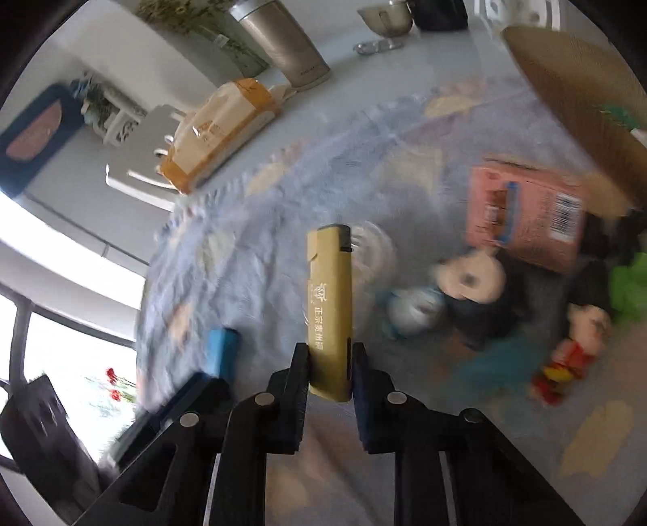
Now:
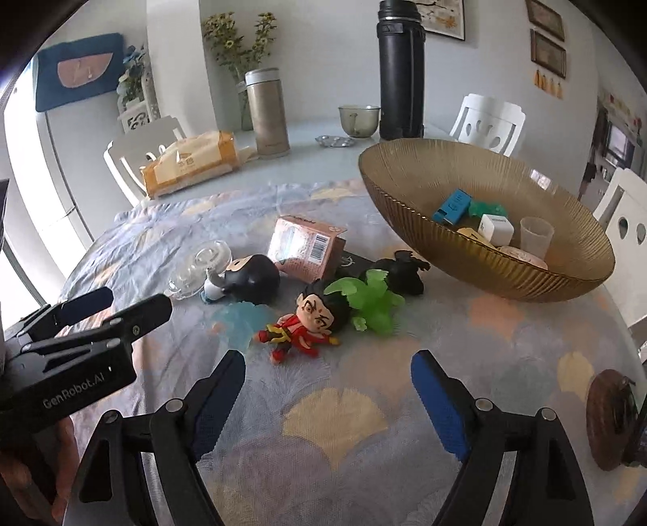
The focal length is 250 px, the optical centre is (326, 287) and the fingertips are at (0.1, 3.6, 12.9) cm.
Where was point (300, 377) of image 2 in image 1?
[574, 410]
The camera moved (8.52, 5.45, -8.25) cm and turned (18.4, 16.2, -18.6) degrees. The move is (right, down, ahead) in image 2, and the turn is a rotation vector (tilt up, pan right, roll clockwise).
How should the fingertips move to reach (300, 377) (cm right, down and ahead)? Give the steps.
Match in image 1: (574, 410)
Lens distortion: too large to triangulate
Estimated depth ≈ 14.3 cm
Right of the camera ≈ -1.6 cm
Down from the camera ≈ 5.4 cm
From the fingertips = (right, down, depth) - fingertips = (-1.6, 5.4, 14.3) - (0.1, 3.6, 12.9) = (-1.7, 1.8, 1.4) cm
Between the fingers? no
